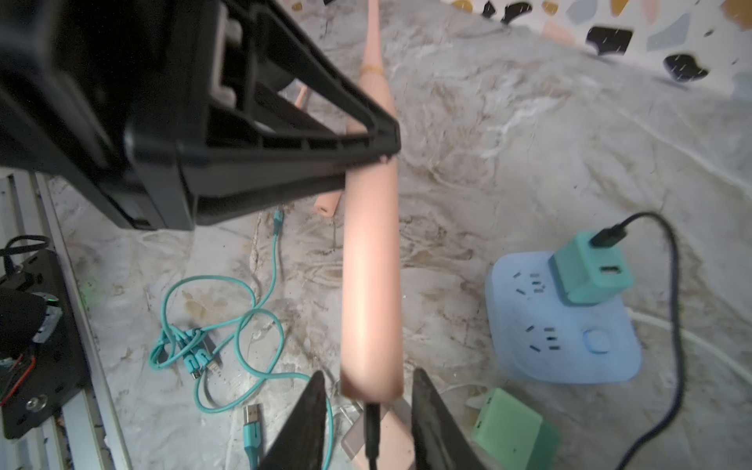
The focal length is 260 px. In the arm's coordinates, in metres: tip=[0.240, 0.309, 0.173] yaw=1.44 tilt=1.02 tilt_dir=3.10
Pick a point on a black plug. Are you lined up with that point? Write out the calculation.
Black plug: pixel (371, 421)
Going straight down, the gripper lands at: (373, 384)
Offset right in the picture ≈ -0.002 m
Offset up in the picture ≈ -0.011 m
Picture right, in the arm's axes = (cos(yaw), sin(yaw)) = (cos(1.44), sin(1.44)) = (0.130, 0.991)
Picture up, in the arm's axes = (-sin(yaw), cos(yaw)) = (-0.991, 0.130)
Move = offset right * picture right + offset up * picture up = -0.002 * (0.130, 0.991) + (-0.011) * (-0.991, 0.130) = (0.011, -0.003) m
Goal = tip + move = (0.240, 0.309) + (0.011, -0.003) = (0.251, 0.306) m
Distance to move = sqrt(0.011^2 + (-0.003)^2) = 0.011 m
Lined up (within 0.02 m)? 0.011 < 0.02, so yes
